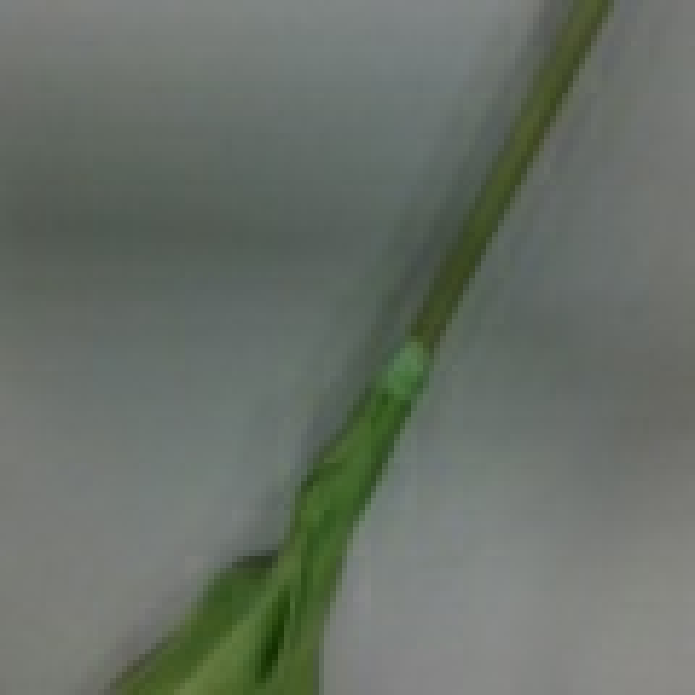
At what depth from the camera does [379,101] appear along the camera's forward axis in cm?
13.2

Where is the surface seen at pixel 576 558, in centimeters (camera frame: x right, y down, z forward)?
(3.7, 3.4, 16.1)

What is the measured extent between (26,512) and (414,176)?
0.300 feet

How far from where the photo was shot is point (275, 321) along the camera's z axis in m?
0.14

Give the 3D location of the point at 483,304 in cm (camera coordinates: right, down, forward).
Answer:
(1.8, -1.2, 14.2)

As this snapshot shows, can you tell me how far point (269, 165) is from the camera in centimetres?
13.5

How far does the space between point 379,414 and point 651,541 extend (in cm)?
5.7

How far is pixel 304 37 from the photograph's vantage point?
13.0 cm

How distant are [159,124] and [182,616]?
0.09 metres

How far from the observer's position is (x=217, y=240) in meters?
0.14

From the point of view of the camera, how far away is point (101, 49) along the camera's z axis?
13.2cm

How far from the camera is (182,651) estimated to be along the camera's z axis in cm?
15.9

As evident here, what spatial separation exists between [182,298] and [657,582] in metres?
0.10

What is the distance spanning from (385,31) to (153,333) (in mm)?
60

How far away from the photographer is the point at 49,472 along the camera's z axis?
0.512ft

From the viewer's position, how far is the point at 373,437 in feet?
0.47

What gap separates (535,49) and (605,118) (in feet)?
0.05

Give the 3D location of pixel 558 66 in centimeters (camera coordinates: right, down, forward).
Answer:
(2.6, -4.4, 12.8)
